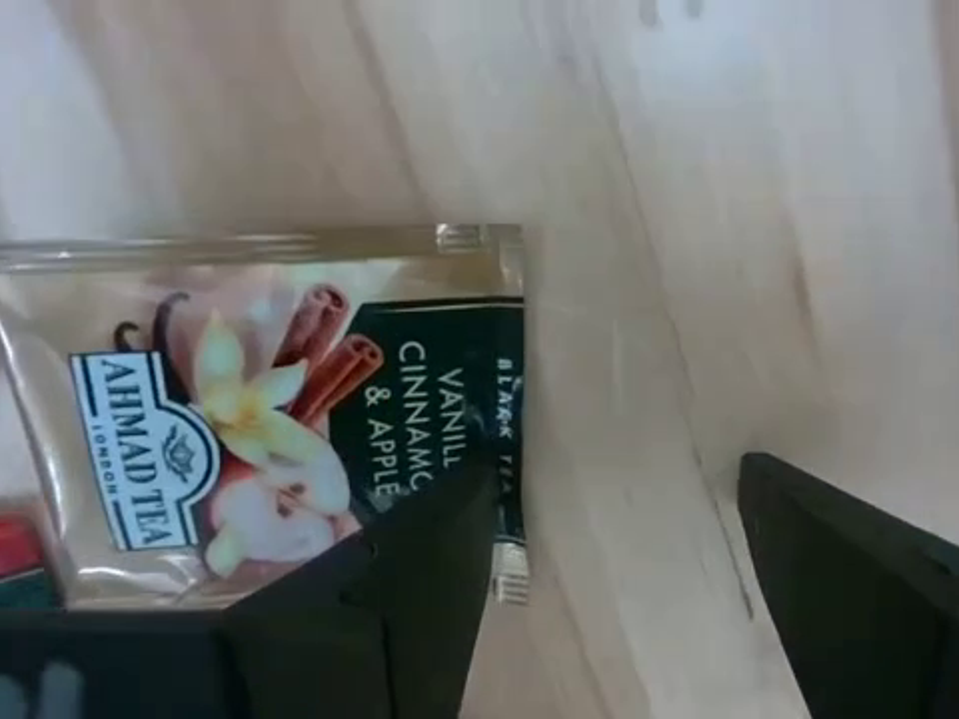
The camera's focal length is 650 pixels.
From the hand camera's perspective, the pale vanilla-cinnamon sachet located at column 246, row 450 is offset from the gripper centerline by seven millimetres up.
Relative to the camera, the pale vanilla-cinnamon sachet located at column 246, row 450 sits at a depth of one hundred one millimetres.
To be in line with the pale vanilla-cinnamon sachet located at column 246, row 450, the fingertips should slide fifty-nine millimetres left.
